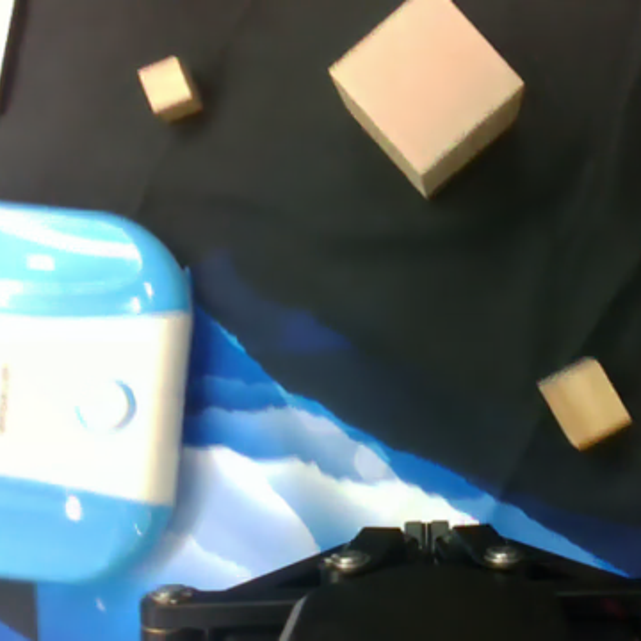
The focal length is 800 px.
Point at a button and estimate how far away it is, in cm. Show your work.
Location: (105, 410)
Edges: (77, 405), (134, 405)
Span in the image = 134 - 77 = 57 px
True span ~ 2.6 cm
Distance from the camera = focal length * true span / span in the image = 800 * 2.6 / 57 = 36.5 cm
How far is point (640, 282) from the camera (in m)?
0.392
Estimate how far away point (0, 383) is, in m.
0.363
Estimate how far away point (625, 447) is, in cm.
38.9
